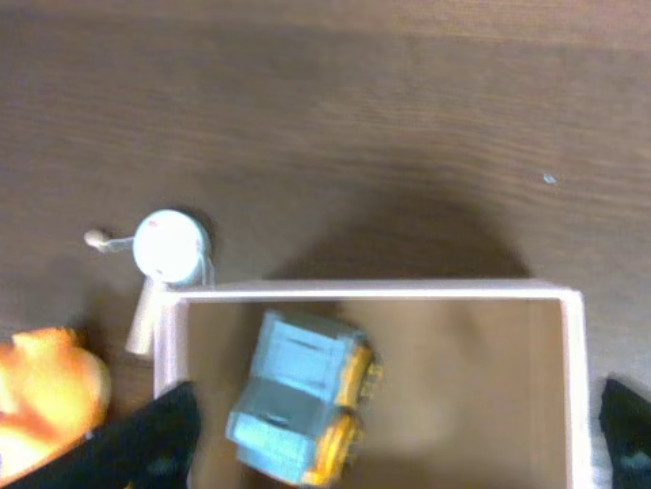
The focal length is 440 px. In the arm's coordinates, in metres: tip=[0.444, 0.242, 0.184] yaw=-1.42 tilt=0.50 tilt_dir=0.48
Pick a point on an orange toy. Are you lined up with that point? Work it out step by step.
Orange toy: pixel (44, 379)
Going straight down, the gripper lands at: (440, 311)
Error right in the picture ≈ -0.249 m
Error up in the picture ≈ -0.046 m
Picture right, in the arm's axes = (cos(yaw), sin(yaw)) = (cos(-1.42), sin(-1.42)) = (0.150, -0.989)
Picture up, in the arm's axes = (-sin(yaw), cos(yaw)) = (0.989, 0.150)
Move = error right * picture right + error up * picture up = -0.249 * (0.150, -0.989) + (-0.046) * (0.989, 0.150) = (-0.083, 0.239) m
Target = tip + move = (0.444, 0.242) + (-0.083, 0.239) = (0.361, 0.481) m
Length of the move = sqrt((-0.083)^2 + 0.239^2) = 0.253 m
Lined up (within 0.02 m)? 0.253 >= 0.02, so no
